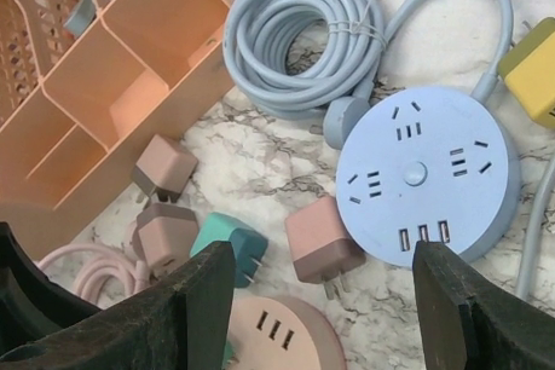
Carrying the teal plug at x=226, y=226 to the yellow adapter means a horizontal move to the right in the frame.
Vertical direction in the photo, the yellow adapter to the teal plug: down.
